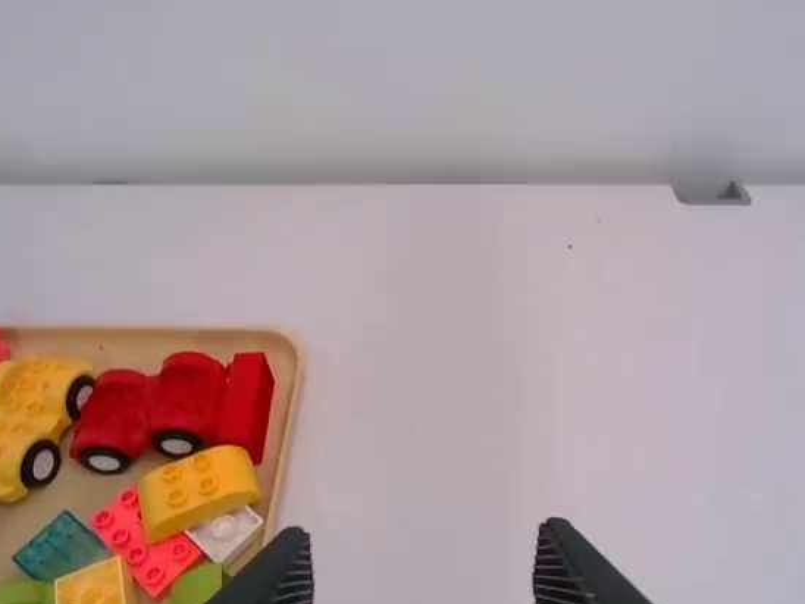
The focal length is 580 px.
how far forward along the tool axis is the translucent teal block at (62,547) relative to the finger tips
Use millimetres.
approx. 146 millimetres
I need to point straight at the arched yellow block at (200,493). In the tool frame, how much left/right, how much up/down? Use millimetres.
117 millimetres to the left; 129 millimetres down
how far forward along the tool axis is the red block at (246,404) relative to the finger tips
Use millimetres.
approx. 223 millimetres
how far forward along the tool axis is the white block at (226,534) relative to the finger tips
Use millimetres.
approx. 163 millimetres
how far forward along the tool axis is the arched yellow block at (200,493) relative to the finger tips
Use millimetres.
approx. 166 millimetres
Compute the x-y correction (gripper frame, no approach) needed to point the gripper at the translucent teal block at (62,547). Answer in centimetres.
18.5 centimetres to the left; 14.8 centimetres down
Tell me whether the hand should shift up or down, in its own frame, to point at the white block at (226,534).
down
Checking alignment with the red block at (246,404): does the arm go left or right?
left
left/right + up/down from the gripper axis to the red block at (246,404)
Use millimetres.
106 millimetres to the left; 110 millimetres down
